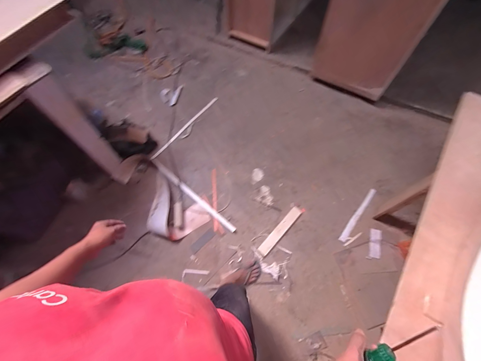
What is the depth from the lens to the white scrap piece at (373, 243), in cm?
141.4
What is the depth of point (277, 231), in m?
1.460
